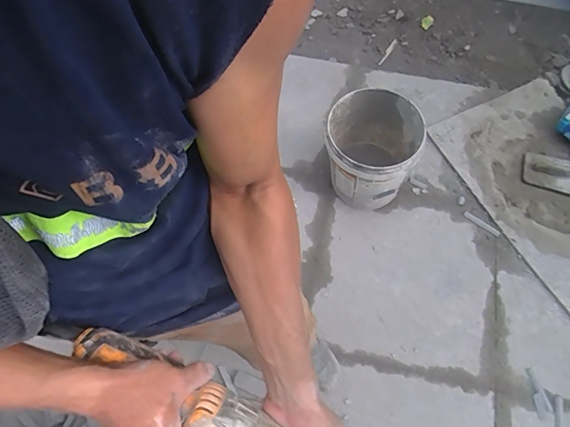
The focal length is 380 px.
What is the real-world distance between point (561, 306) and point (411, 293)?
44.6 cm

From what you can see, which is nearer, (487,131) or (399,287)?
(399,287)

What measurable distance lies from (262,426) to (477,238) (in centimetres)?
110.2

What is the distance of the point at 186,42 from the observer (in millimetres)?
183

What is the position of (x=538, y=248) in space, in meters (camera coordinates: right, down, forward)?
(0.819, 0.114, 1.196)

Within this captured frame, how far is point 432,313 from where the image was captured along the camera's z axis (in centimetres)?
116.1

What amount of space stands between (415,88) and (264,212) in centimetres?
138.8

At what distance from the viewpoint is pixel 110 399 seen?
33.4 centimetres

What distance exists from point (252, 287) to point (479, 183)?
116.9 centimetres

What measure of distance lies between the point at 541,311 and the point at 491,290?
154 mm

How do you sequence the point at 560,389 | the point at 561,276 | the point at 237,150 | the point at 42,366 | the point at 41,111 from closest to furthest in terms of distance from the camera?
the point at 41,111 → the point at 237,150 → the point at 42,366 → the point at 560,389 → the point at 561,276

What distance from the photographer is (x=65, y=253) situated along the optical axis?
0.982 ft

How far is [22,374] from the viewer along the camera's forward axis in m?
0.318

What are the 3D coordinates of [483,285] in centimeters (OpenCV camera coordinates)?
(62.4, 22.7, 117.7)

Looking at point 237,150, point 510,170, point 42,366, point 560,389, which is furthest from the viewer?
point 510,170

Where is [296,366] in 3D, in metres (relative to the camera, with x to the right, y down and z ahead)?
(0.012, 0.153, 0.387)

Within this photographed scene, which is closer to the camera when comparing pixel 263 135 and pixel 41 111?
pixel 41 111

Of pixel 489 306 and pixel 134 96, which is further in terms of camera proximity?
pixel 489 306

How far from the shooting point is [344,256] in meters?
1.277

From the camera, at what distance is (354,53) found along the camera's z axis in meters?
1.685

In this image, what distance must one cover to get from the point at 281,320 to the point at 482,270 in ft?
3.420

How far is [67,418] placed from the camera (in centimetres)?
112.0

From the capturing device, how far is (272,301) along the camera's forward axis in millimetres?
383
